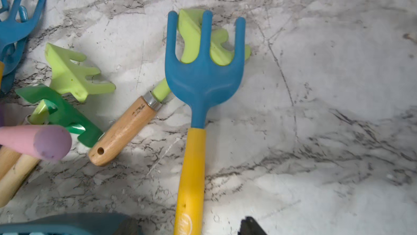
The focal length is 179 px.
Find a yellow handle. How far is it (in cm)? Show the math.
Position in the image: (189, 180)
Edge pixels: (178, 191), (204, 194)
Size in pixels = sqrt((204 - 178)**2 + (194 - 191)**2) = 26 px
Actual size ~ 2.3 cm
Distance = focal length * actual size / size in pixels = 179 * 2.3 / 26 = 15.8 cm
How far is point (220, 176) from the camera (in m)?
0.174
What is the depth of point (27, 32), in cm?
22.5
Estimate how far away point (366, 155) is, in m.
0.152
